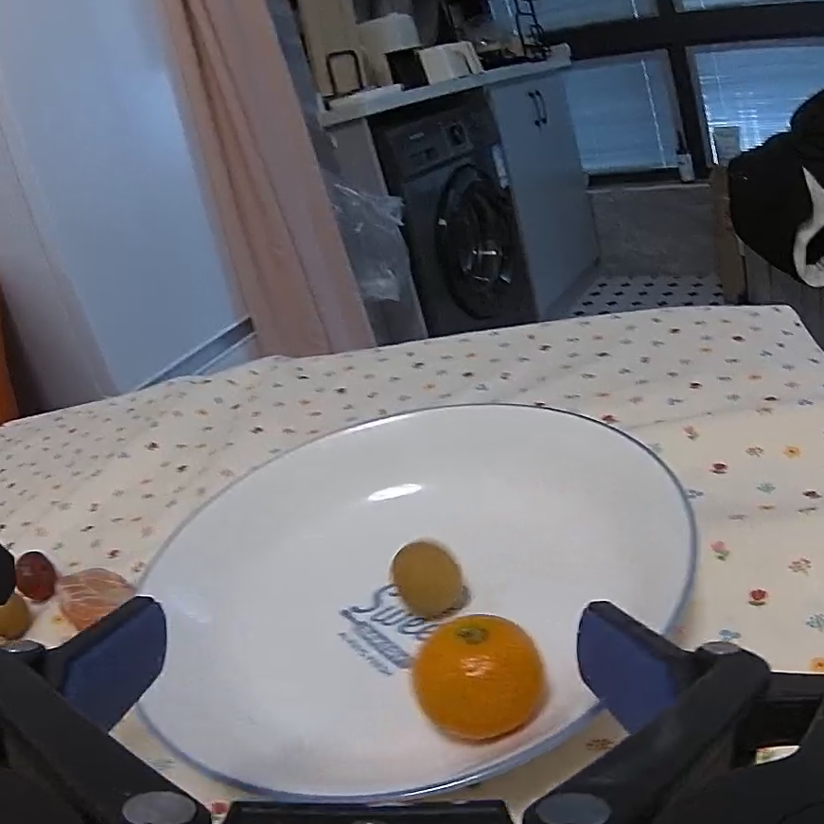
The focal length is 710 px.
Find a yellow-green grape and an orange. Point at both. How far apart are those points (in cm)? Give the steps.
Yellow-green grape: pixel (427, 576), depth ≈ 25.5 cm
Orange: pixel (479, 677), depth ≈ 19.0 cm
Offset across the image ≈ 2.0 cm
Depth offset = 25.5 - 19.0 = 6.5 cm
Total distance = sqrt(offset across the image^2 + depth offset^2) = sqrt(2.0^2 + 6.5^2) = 6.8 cm
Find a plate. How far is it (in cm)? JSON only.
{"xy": [652, 477], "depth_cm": 24.4}
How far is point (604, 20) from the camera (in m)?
2.27
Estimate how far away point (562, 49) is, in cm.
237.0
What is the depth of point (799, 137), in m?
0.88
